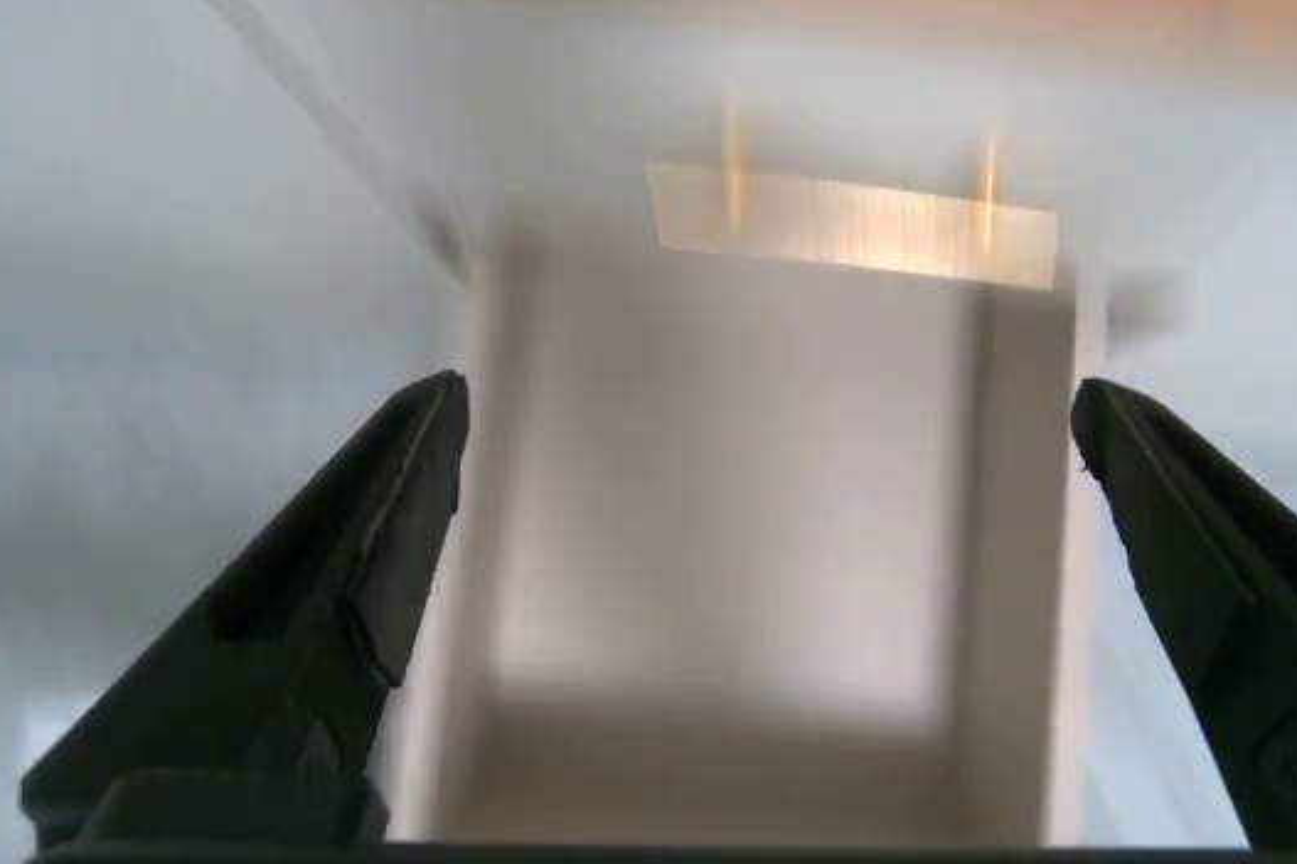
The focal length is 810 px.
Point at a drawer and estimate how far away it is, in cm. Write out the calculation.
Position in the image: (746, 545)
Edge pixels: (475, 529), (1065, 551)
Size in pixels = √((1065 − 475)² + (551 − 529)²) = 590 px
True size ≈ 34.3 cm
Distance = focal length × true size / size in pixels = 810 × 34.3 / 590 = 47.1 cm
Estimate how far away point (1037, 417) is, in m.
0.448
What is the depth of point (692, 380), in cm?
51.8
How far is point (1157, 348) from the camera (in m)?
0.438
